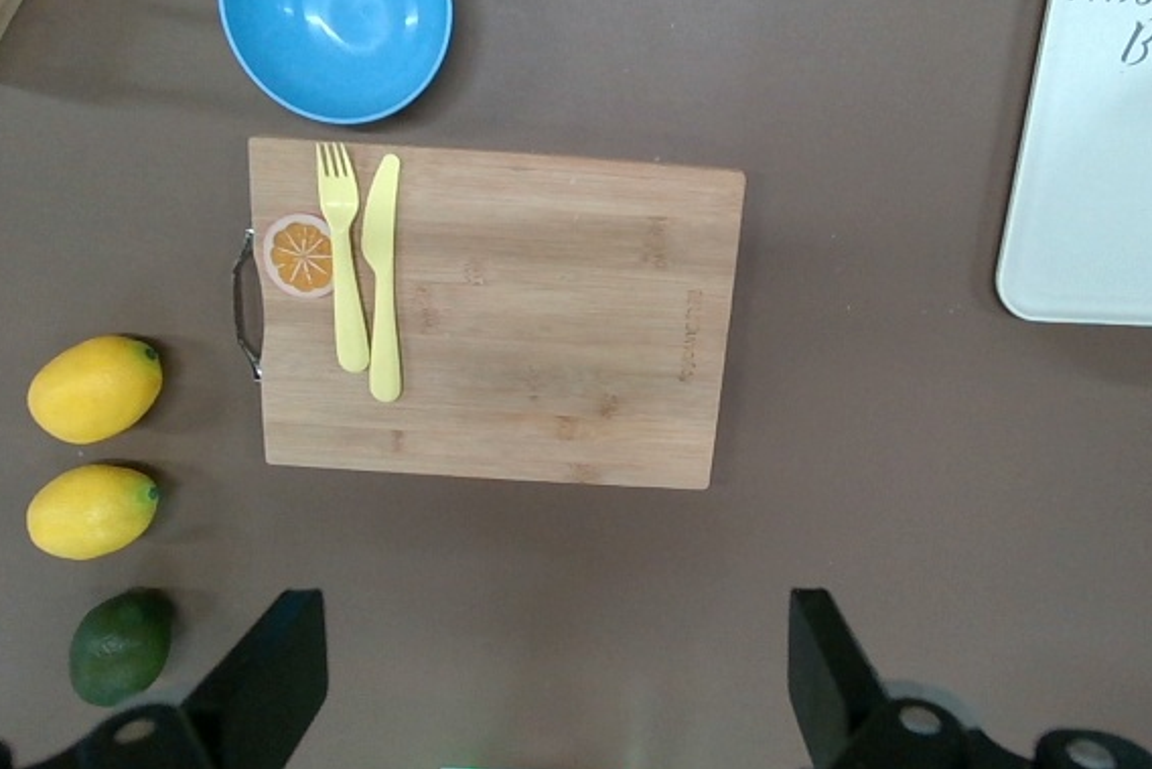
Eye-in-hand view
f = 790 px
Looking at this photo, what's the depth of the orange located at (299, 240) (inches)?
~20.7 inches
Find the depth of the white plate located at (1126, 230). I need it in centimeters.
~55.2 centimeters
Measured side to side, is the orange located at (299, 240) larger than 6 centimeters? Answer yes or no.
no
